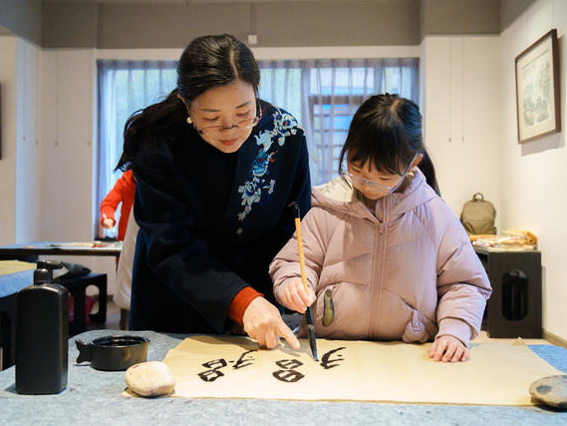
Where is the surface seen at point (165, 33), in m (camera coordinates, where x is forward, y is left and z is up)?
(5.17, 1.10, 1.68)

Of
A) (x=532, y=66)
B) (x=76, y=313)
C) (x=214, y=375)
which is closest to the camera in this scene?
(x=214, y=375)

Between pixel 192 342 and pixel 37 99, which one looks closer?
pixel 192 342

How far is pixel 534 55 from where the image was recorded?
381 cm

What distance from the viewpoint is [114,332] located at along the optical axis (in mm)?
1308

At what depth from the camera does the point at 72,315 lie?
11.0 ft

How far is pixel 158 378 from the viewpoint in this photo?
0.82 m

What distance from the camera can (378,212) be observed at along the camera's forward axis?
49.1 inches

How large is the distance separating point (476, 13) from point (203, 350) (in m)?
4.49

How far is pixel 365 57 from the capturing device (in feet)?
16.7

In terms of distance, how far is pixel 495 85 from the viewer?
15.6ft

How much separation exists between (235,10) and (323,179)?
1.76 m

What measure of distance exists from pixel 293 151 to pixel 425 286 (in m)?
0.46

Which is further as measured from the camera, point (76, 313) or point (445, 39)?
point (445, 39)

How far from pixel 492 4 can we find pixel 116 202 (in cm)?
352

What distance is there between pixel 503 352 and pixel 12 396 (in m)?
0.88

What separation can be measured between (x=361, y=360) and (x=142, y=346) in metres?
0.40

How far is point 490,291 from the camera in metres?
1.21

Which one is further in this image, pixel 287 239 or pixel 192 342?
pixel 287 239

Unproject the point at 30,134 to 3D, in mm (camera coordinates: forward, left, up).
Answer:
(5086, 2337, 727)

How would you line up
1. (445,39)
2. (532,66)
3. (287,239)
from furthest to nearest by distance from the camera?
(445,39)
(532,66)
(287,239)

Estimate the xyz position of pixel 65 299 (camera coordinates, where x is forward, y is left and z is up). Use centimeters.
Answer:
(83, 33, -13)

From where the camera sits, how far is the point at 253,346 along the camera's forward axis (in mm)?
1139
